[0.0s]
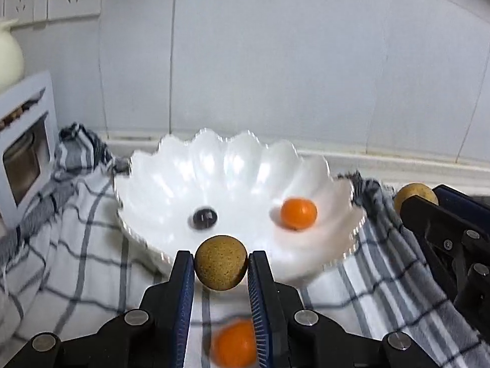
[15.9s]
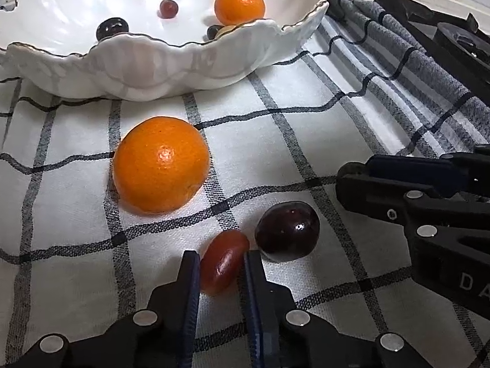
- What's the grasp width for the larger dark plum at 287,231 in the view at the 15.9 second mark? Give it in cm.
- Close to 2.9 centimetres.
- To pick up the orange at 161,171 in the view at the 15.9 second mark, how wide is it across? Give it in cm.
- 4.4 centimetres wide.
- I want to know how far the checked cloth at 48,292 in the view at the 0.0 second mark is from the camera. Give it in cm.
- Estimated at 26.6 centimetres.
